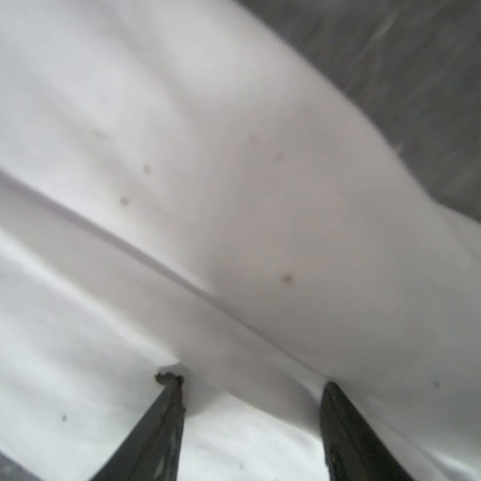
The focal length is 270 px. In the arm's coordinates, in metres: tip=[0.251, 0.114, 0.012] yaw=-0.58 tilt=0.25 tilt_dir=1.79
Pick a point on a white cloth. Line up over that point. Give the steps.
White cloth: pixel (84, 127)
Spot straight below the gripper: (263, 384)
Gap right in the image ≈ -0.051 m
Gap up in the image ≈ 0.082 m
Image right, in the arm's axes = (cos(yaw), sin(yaw)) = (cos(-0.58), sin(-0.58)) = (0.836, -0.548)
Image up, in the arm's axes = (-sin(yaw), cos(yaw)) = (0.548, 0.836)
Move = gap right · image right + gap up · image up = -0.051 · (0.836, -0.548) + 0.082 · (0.548, 0.836) = (0.002, 0.097) m
New position = tip + move = (0.251, 0.114) + (0.002, 0.097) = (0.253, 0.211) m
Length of the move = √(0.002² + 0.097²) = 0.097 m
Lined up before the move (within 0.02 m)? 0.097 ≥ 0.02, so no
